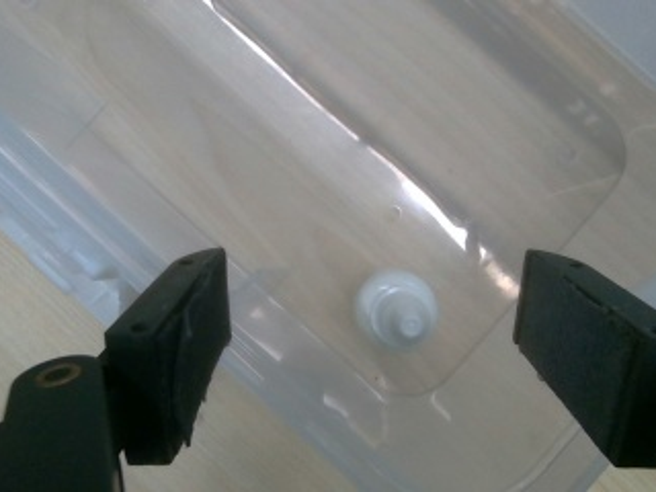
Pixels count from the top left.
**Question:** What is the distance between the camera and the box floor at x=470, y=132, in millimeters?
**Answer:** 218 millimeters.

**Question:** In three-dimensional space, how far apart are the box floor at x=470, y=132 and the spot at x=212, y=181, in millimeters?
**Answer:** 129 millimeters.

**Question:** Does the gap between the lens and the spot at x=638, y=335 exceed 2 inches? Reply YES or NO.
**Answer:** YES.

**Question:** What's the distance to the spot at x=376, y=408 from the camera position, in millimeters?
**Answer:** 216 millimeters.

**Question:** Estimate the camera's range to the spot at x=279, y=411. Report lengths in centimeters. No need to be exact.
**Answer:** 22 centimeters.

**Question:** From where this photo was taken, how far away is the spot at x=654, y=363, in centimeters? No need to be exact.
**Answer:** 7 centimeters.

